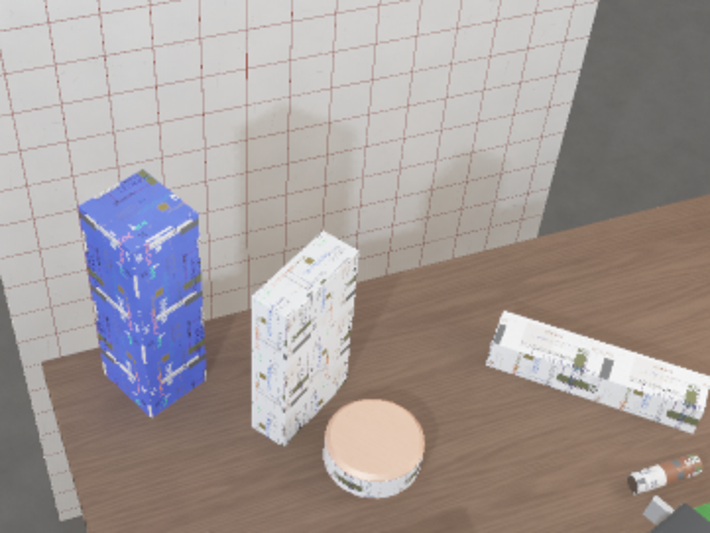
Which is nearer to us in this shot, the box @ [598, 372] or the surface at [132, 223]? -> surface at [132, 223]
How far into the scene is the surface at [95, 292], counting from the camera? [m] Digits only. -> 0.974
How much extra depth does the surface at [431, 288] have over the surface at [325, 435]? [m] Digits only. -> 0.167
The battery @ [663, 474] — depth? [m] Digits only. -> 1.007
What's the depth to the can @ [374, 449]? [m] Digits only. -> 0.983
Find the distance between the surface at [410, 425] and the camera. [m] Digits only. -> 1.002
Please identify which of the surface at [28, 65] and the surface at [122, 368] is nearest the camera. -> surface at [122, 368]
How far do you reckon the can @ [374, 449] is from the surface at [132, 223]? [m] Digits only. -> 0.278
